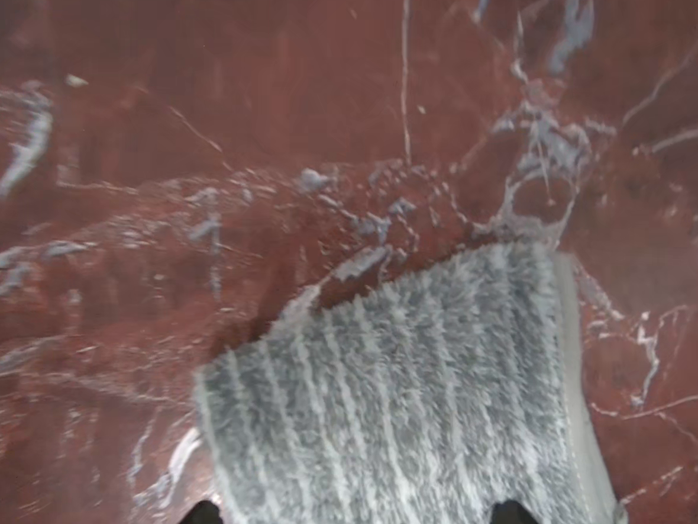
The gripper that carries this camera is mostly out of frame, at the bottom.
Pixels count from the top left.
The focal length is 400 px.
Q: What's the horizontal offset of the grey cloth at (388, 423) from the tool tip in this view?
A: For the grey cloth at (388, 423): 10 mm to the right.
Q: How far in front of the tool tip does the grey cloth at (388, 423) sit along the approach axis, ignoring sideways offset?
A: 41 mm along the approach axis.
